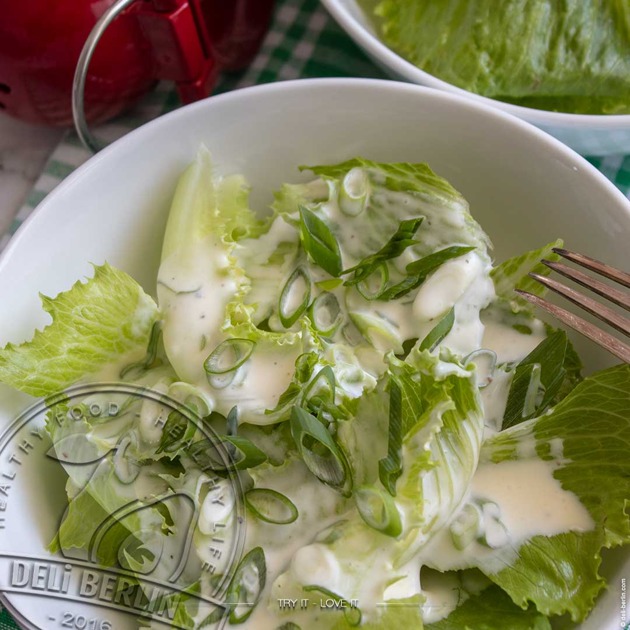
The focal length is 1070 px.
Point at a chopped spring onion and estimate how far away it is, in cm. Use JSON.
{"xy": [394, 441], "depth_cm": 32.0}
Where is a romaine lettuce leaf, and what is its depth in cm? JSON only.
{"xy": [383, 206], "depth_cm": 38.5}
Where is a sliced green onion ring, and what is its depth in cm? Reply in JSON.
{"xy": [320, 451], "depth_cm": 33.4}
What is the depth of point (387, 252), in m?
0.374
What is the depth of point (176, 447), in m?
0.343
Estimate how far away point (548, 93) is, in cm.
44.8
